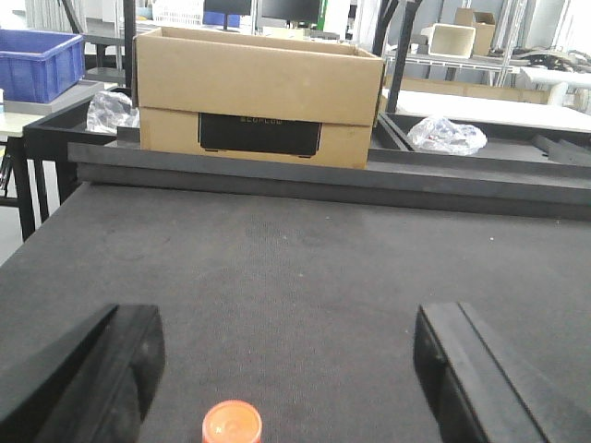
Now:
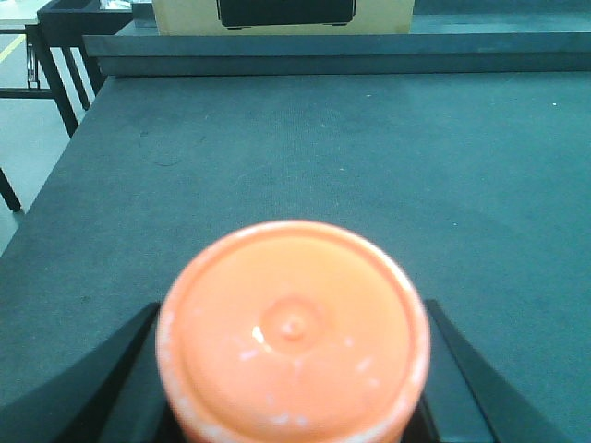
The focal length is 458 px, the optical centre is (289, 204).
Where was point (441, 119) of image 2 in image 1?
[393, 242]
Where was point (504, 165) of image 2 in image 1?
[451, 284]
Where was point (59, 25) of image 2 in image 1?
[43, 139]
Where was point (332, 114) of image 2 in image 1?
[294, 230]
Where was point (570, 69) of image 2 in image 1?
[504, 213]
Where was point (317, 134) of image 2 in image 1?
[278, 244]
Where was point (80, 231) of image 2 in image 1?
[27, 313]
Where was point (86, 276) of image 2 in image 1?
[25, 356]
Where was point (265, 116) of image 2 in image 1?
[231, 226]
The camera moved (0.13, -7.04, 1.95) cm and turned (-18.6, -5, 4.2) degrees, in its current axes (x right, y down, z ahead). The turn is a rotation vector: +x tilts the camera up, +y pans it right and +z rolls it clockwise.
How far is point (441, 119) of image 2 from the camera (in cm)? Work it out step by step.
Same point in image 1: (393, 242)
Lens distortion: small
Corrected for the turn = (393, 242) rotated by (18.6, 5, -4.2) degrees = (437, 80)
Disparity in y = 80 − 119 = -39 px
Pixels from centre = 80 − 204 = -124 px
Depth = (focal length × move down − pixels from centre × move ahead) ÷ disparity = (458 × (-7.04) − (-124) × 1.95) ÷ (-39) = (-3224.32 − (-241.8)) ÷ (-39) = -2982.52 ÷ (-39) = 76.5 cm
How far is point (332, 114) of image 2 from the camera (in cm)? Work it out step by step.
Same point in image 1: (294, 230)
Lens distortion: small
Corrected for the turn = (294, 230) rotated by (18.6, 5, -4.2) degrees = (332, 76)
Disparity in y = 76 − 114 = -38 px
Pixels from centre = 76 − 204 = -128 px
Depth = (focal length × move down − pixels from centre × move ahead) ÷ disparity = (458 × (-7.04) − (-128) × 1.95) ÷ (-38) = (-3224.32 − (-249.6)) ÷ (-38) = -2974.72 ÷ (-38) = 78.3 cm
